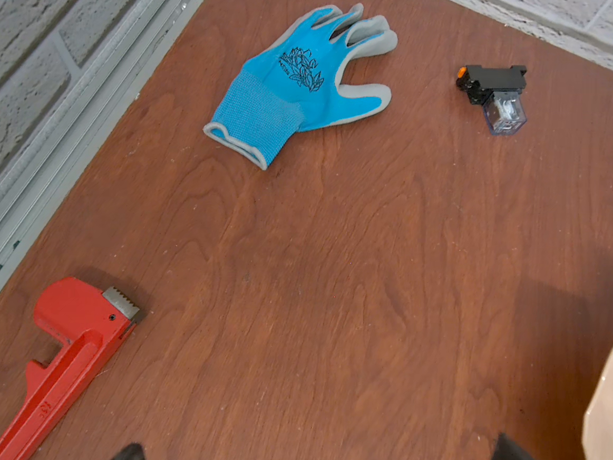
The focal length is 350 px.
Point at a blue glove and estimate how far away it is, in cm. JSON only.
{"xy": [282, 98], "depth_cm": 32.6}
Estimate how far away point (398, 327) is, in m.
0.288
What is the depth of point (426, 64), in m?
0.396
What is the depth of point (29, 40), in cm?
29.9
